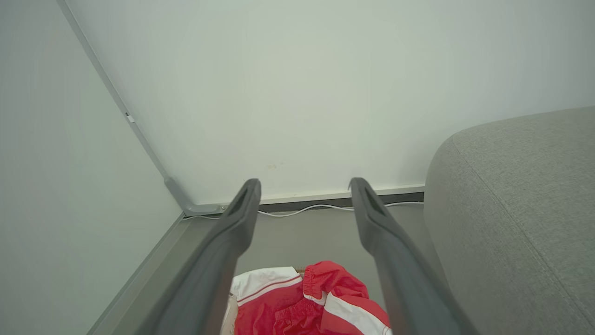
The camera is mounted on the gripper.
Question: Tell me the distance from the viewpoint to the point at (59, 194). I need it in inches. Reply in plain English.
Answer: The point at (59, 194) lies at roughly 20.0 in from the camera.

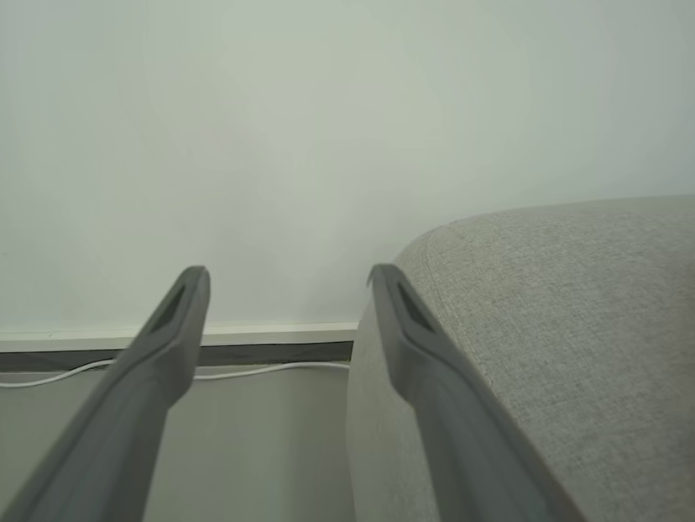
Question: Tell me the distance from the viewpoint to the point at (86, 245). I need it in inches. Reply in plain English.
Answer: The point at (86, 245) lies at roughly 16.5 in from the camera.

